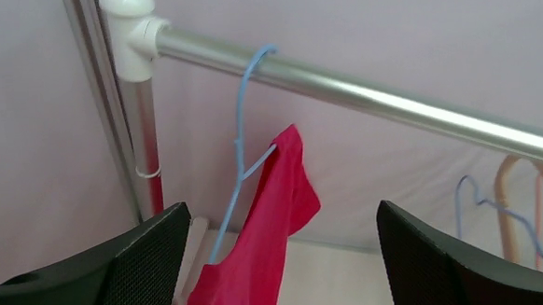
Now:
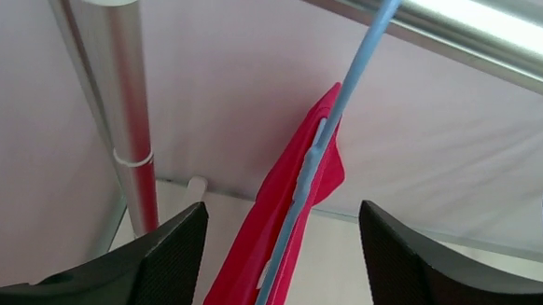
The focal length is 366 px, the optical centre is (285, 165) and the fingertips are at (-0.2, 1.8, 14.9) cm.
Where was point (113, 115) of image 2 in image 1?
[136, 141]
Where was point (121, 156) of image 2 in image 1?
[141, 170]
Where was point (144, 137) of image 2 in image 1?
[155, 157]
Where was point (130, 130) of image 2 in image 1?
[146, 150]
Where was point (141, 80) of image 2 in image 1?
[152, 118]
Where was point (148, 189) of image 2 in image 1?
[157, 198]
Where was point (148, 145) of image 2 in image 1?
[158, 163]
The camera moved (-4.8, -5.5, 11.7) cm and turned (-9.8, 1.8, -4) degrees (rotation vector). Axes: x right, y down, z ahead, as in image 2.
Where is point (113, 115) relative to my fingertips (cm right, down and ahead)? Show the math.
Match in image 1: (136, 141)
Lens distortion: small
Corrected for the turn = (136, 141) rotated by (9.8, -1.8, 4) degrees = (122, 65)
Shift in y = 65 - 115 = -50 px
Pixels from centre = 65 - 165 = -100 px
Depth = (focal length * move down - pixels from centre * move ahead) / shift = (366 * (-5.5) - (-100) * 11.7) / (-50) = (-2013 - (-1170)) / (-50) = -843 / (-50) = 16.9 cm
Right of the camera = (x - centre x) * depth / focal length = (113 - 285) * 16.9 / 366 = -7.9 cm
Down from the camera = (y - centre y) * depth / focal length = (115 - 165) * 16.9 / 366 = -2.3 cm
From the fingertips = (right, down, depth) - fingertips = (-7.9, -2.3, 16.9) - (-0.2, 1.8, 14.9) = (-7.7, -4.1, 2.0) cm
Would closing now pinch that exact spot? no
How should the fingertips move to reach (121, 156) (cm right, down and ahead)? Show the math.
Match in image 1: (141, 170)
Lens distortion: small
Corrected for the turn = (141, 170) rotated by (9.8, -1.8, 4) degrees = (127, 96)
Shift in y = 96 - 156 = -60 px
Pixels from centre = 96 - 165 = -69 px
Depth = (focal length * move down - pixels from centre * move ahead) / shift = (366 * (-5.5) - (-69) * 11.7) / (-60) = (-2013 - (-807.3)) / (-60) = -1205.7 / (-60) = 20.1 cm
Right of the camera = (x - centre x) * depth / focal length = (121 - 285) * 20.1 / 366 = -9.0 cm
Down from the camera = (y - centre y) * depth / focal length = (156 - 165) * 20.1 / 366 = -0.5 cm
From the fingertips = (right, down, depth) - fingertips = (-9.0, -0.5, 20.1) - (-0.2, 1.8, 14.9) = (-8.8, -2.3, 5.2) cm
Would closing now pinch that exact spot? no
